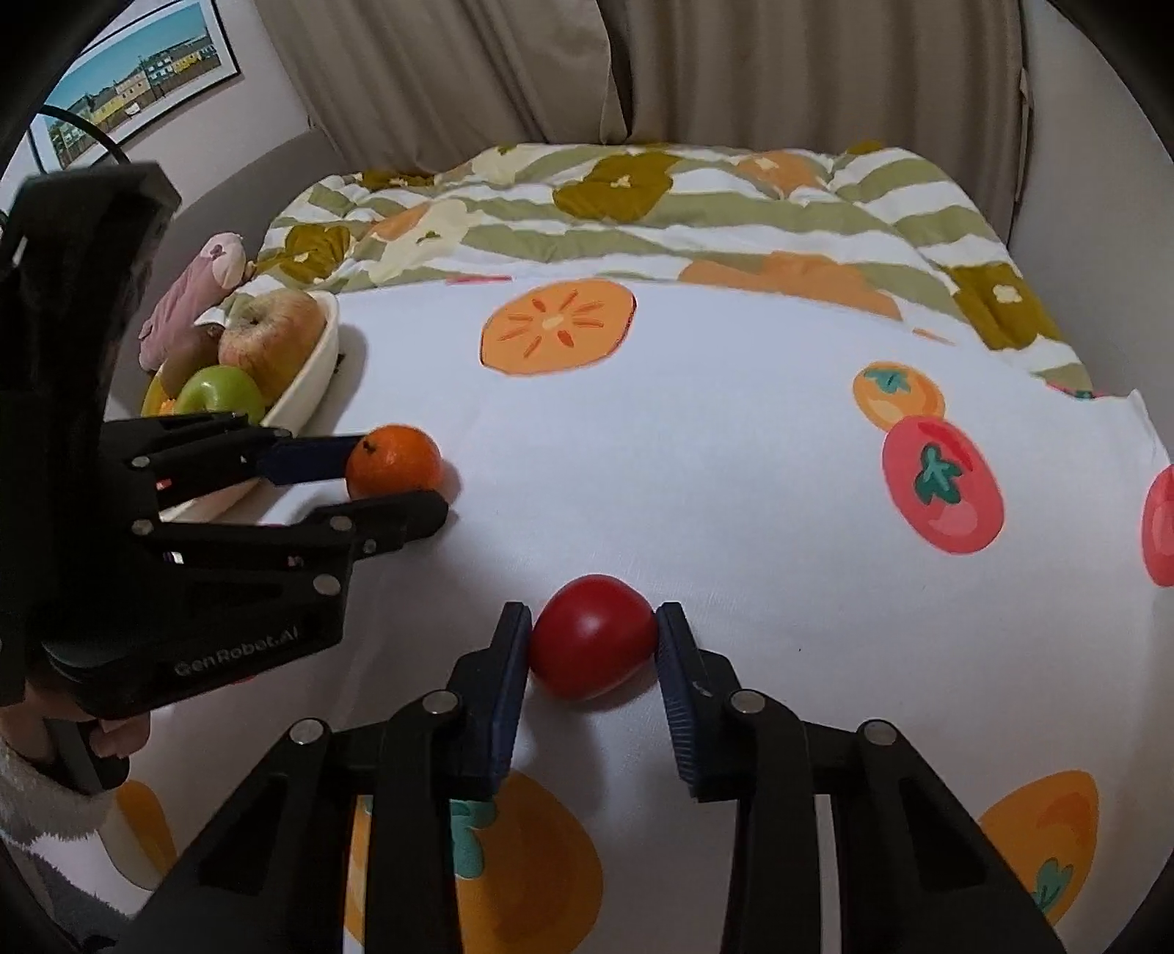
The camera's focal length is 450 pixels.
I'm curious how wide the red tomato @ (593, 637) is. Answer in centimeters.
Approx. 3.5 cm.
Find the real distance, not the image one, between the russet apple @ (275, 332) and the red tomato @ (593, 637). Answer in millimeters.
Approx. 226 mm.
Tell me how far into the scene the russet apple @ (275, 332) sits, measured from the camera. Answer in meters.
Approx. 0.189 m.
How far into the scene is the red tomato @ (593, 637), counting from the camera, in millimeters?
Approx. 109 mm.
